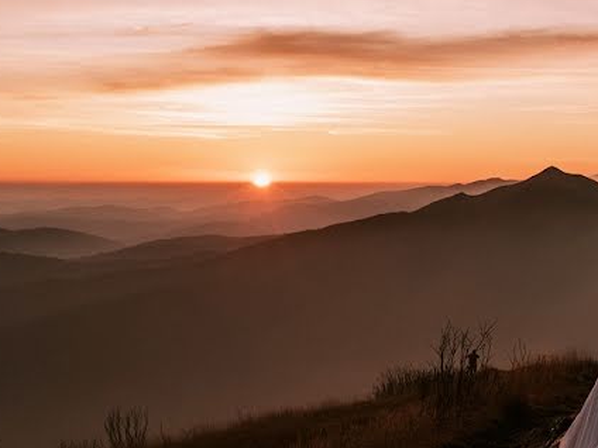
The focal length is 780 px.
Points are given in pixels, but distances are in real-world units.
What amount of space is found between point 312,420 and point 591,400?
11636mm

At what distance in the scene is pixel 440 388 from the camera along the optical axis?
16.1m

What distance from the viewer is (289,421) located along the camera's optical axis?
670 inches

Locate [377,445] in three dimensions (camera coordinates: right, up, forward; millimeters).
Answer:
(1249, -3569, 12291)

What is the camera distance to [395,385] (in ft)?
65.7

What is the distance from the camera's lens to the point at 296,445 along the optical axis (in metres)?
13.2

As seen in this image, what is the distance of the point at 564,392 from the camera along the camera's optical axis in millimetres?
15797

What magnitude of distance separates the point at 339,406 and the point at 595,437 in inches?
545

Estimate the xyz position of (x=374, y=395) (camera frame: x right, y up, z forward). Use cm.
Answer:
(199, -455, 2039)

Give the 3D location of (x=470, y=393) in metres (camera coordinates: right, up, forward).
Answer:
(3.47, -3.46, 15.42)

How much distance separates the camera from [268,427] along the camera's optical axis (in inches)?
651

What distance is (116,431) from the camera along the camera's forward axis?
19.3 metres

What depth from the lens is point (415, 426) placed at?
13.5 m

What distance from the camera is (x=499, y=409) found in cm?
1430
